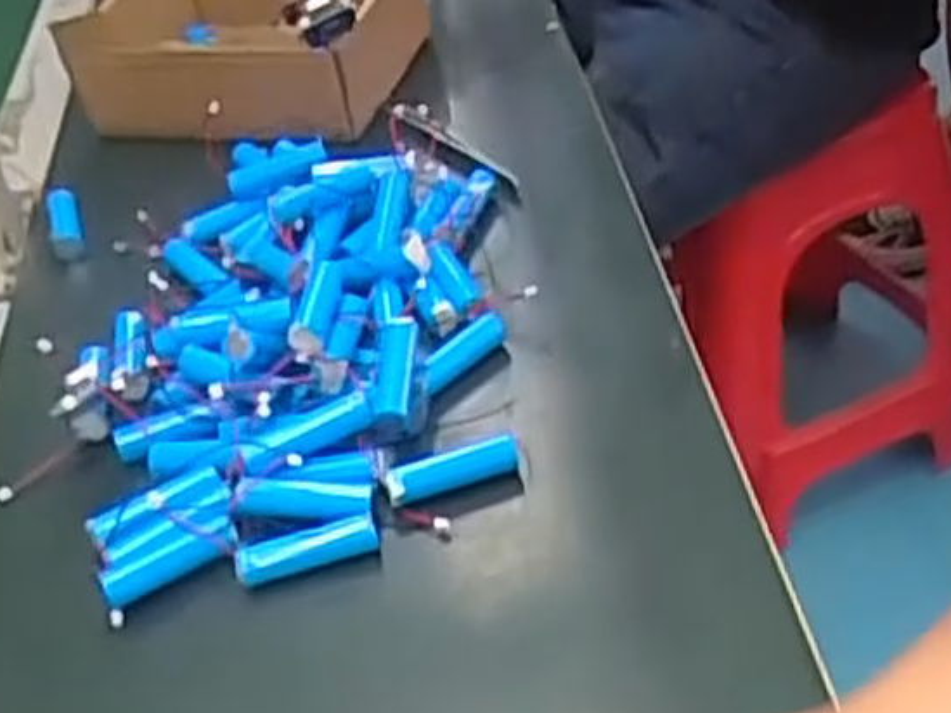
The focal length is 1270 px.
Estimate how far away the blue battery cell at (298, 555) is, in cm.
46.4
